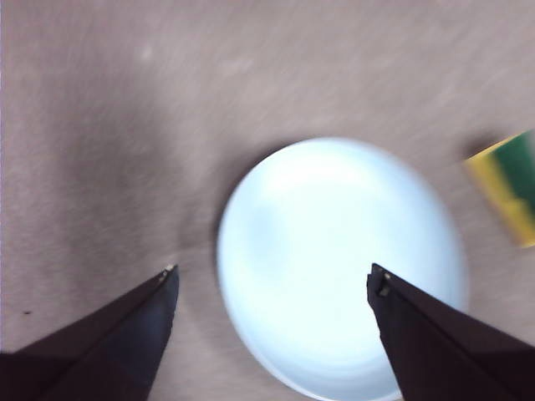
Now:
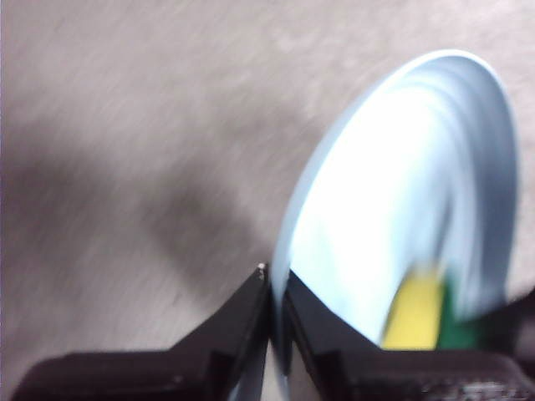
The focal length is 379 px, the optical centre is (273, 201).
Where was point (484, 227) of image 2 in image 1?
out of view
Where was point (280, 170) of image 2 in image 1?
[426, 135]
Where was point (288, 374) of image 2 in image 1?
on the gripper
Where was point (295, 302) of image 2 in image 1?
on the gripper
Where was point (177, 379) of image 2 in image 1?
on the gripper
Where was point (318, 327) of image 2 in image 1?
on the gripper
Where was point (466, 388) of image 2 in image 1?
on the gripper
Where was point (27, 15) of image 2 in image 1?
out of view
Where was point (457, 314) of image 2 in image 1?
out of view
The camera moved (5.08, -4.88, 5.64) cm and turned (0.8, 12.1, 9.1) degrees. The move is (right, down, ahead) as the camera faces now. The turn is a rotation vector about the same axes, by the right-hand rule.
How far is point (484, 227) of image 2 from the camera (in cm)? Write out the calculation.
Match in image 1: out of view, so can't triangulate
Depth by eye: about 22.0 cm
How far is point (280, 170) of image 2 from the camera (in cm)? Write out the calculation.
Match in image 1: (426, 135)
Lens distortion: small
Corrected for the turn = (426, 135) rotated by (-0.8, -12.1, -9.1) degrees = (328, 128)
Disparity in x = 328 - 280 = 48 px
Pixels from centre = 328 - 273 = 55 px
Depth = (focal length * move right - pixels from centre * move ahead) / disparity = (379 * 5.08 - 55 * 5.64) / 48 = (1925.32 - 310.2) / 48 = 1615.12 / 48 = 33.6 cm
